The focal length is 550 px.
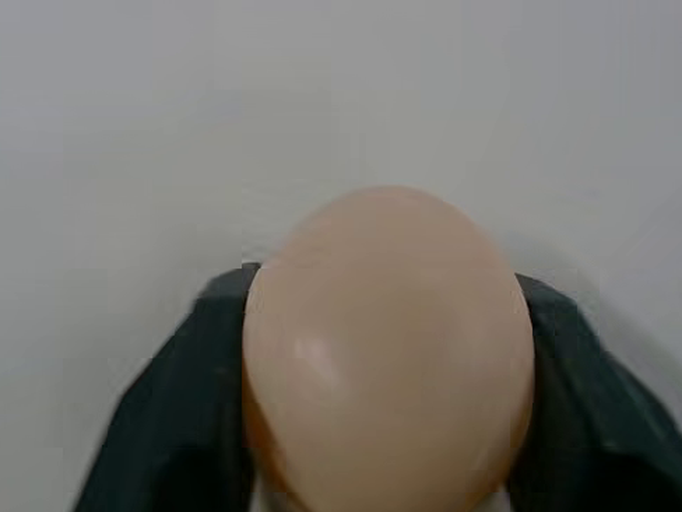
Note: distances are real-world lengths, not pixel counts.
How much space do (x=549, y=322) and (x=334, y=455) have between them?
0.032 m

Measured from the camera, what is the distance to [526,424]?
0.222 ft

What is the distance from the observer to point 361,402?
0.204ft

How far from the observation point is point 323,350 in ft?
0.210

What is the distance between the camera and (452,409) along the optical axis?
62 mm

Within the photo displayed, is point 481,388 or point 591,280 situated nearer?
point 481,388

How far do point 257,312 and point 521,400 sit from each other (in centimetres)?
3.4

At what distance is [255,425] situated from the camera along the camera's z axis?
0.216 feet

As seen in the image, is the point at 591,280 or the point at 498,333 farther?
the point at 591,280

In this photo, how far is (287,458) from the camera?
2.52 inches

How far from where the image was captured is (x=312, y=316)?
0.216ft

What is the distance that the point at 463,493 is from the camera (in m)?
0.063

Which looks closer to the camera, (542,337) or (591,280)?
(542,337)

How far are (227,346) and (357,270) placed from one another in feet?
0.060

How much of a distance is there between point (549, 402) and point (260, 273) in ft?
0.129

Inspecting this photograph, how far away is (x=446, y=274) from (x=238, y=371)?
2.8 cm

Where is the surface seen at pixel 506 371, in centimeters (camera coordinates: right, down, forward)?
(1.9, 1.4, 6.5)

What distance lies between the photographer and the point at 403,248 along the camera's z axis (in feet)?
0.233

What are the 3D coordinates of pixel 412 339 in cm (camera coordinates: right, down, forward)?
(0.8, 1.0, 6.4)

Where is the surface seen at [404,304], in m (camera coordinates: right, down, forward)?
(0.007, 0.006, 0.065)
